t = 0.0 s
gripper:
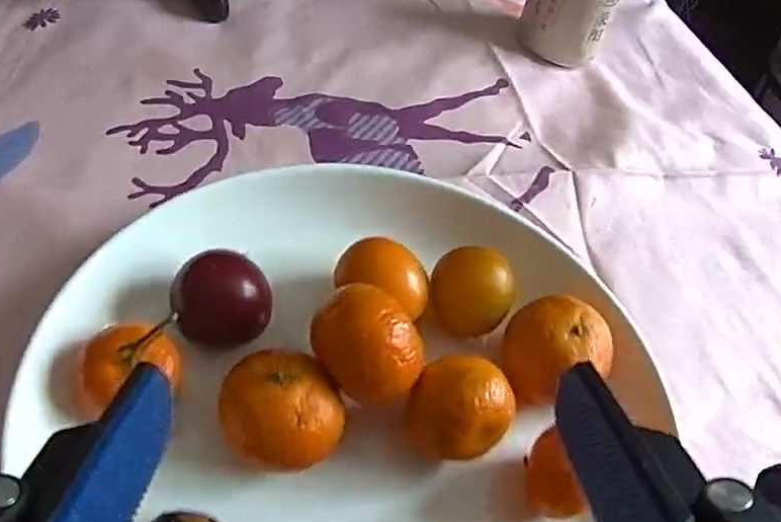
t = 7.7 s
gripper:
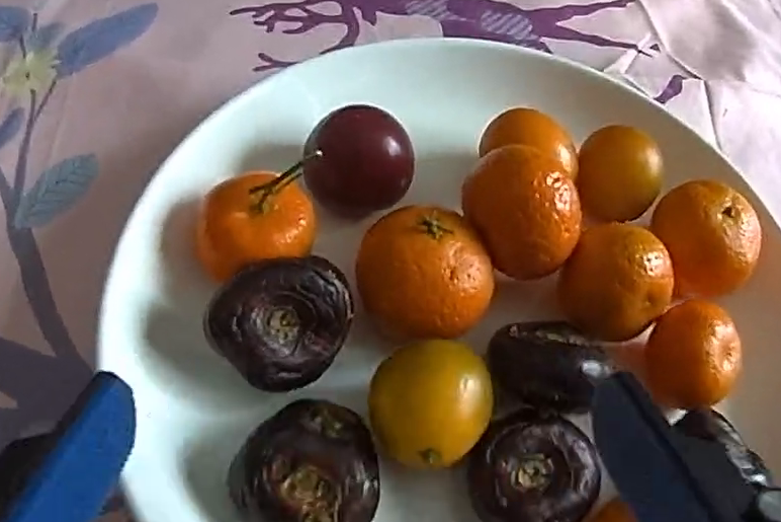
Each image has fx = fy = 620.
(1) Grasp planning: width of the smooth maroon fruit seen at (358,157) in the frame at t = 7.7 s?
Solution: 0.038 m
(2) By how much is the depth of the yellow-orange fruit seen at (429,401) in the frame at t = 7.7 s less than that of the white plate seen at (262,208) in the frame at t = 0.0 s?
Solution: 0.106 m
